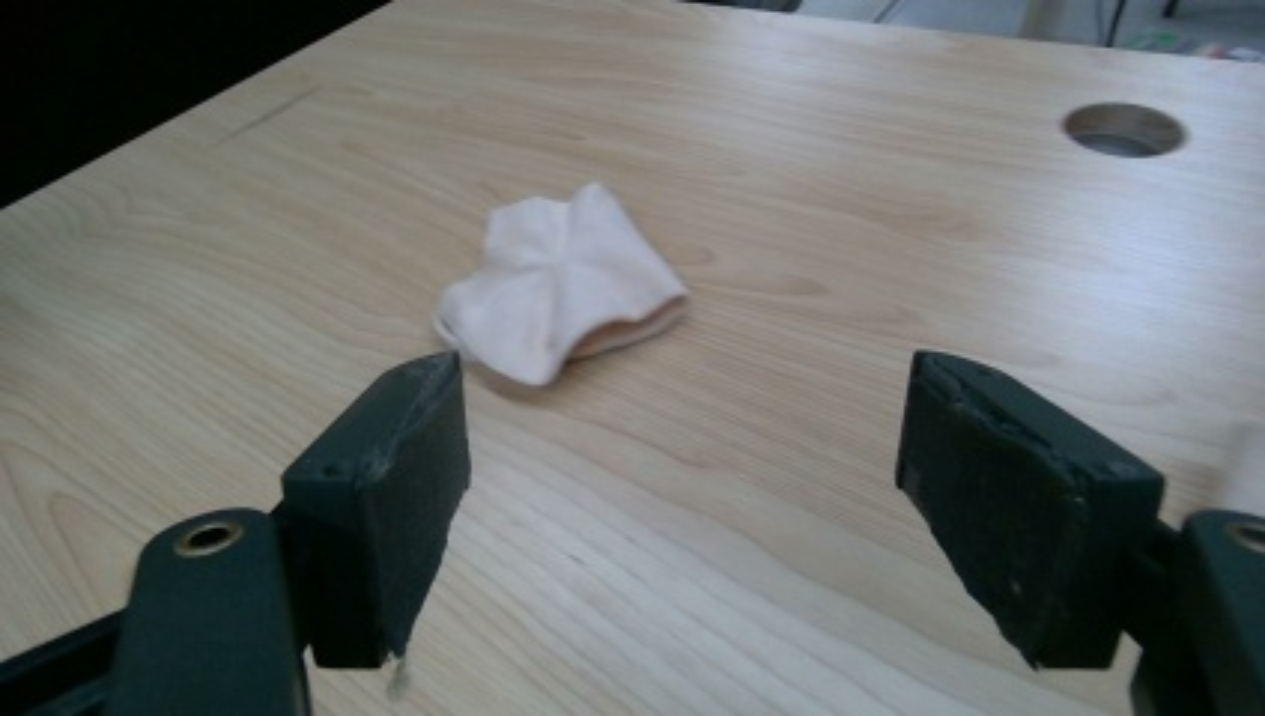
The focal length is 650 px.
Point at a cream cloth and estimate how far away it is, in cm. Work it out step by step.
Pixel: (574, 290)
Opposite edges: (442, 333), (642, 241)
Size in the image = √((642 - 442)² + (333 - 241)²) = 220 px
True size ≈ 9.1 cm
Distance = focal length · true size / size in the image = 650 · 9.1 / 220 = 26.9 cm
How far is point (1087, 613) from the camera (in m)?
0.07
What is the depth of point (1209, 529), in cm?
6.2
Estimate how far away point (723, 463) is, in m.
0.21
